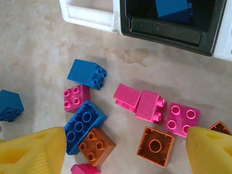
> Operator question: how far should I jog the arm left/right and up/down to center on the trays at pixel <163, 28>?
Right 0.045m, then up 0.016m
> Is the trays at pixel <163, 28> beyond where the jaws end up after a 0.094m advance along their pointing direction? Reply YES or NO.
YES
